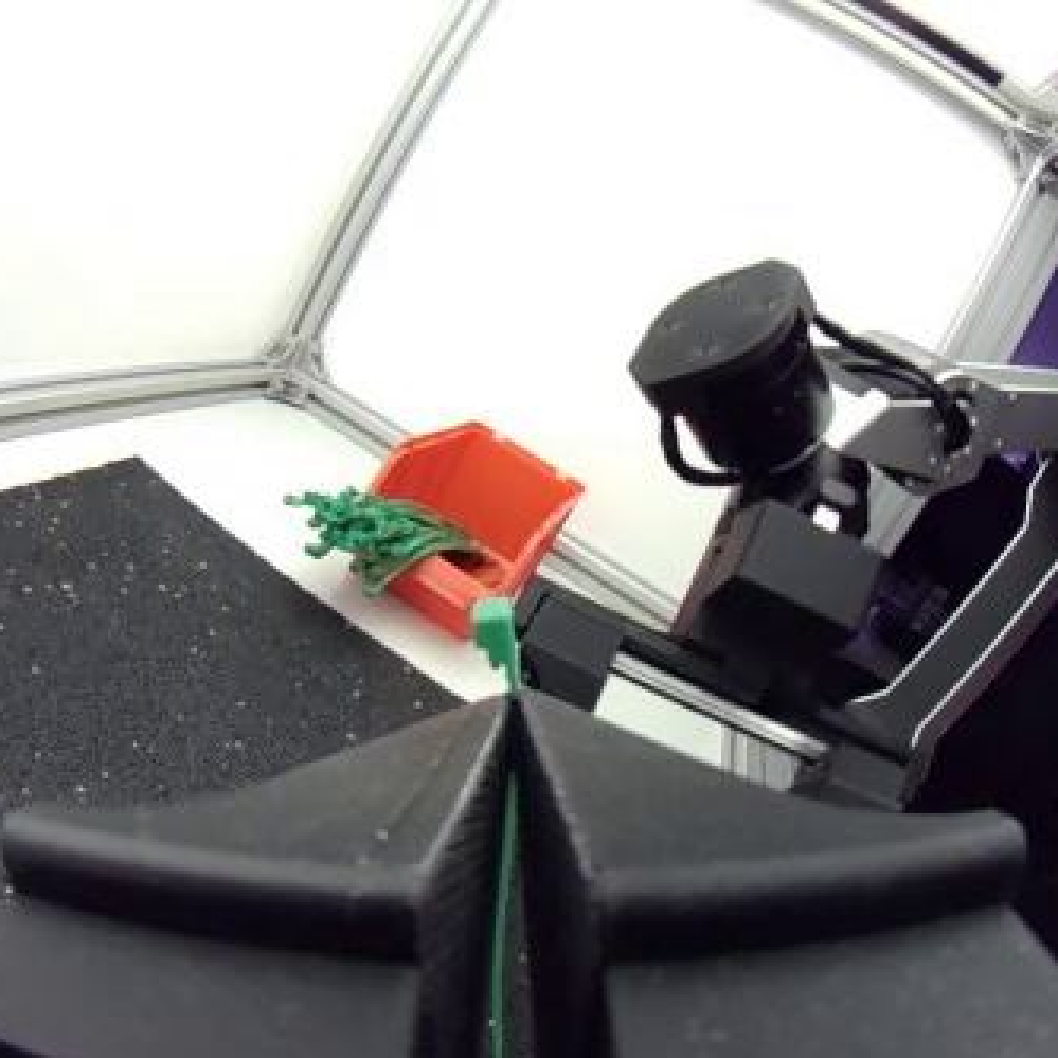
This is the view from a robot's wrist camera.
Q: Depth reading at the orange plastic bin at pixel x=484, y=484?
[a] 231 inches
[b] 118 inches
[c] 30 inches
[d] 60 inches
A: c
